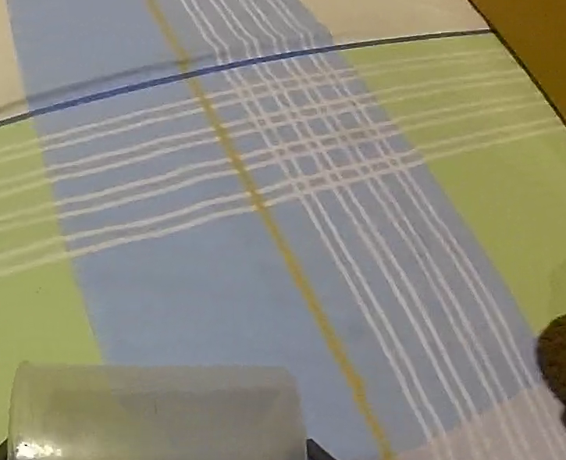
Estimate the real-world distance between the spot at pixel (410,222) and the spot at pixel (77,16). [centimeters] Answer in a sentence.

From the spot at pixel (410,222) to the spot at pixel (77,16) it is 18.2 centimetres.

Camera distance of the spot at pixel (554,252)? [centimeters] Answer in a sentence.

The scene depth at the spot at pixel (554,252) is 22.4 centimetres.

What is the depth value of the spot at pixel (22,45)? [centimeters] Answer in a sentence.

Measured from the camera, the spot at pixel (22,45) is 24.4 centimetres away.

How much distance separates the camera from the spot at pixel (77,16)? [centimeters] Answer in a sentence.

The z-distance from the camera to the spot at pixel (77,16) is 26.0 centimetres.

How far apart are the spot at pixel (61,29) and the spot at pixel (38,172) in real space, point to point? [centimeters] Answer in a sentence.

The vector from the spot at pixel (61,29) to the spot at pixel (38,172) has a length of 9.0 centimetres.

Find the distance between the spot at pixel (61,29) and the camera. [centimeters] Answer in a sentence.

The distance between the camera and the spot at pixel (61,29) comes out to 25.3 centimetres.

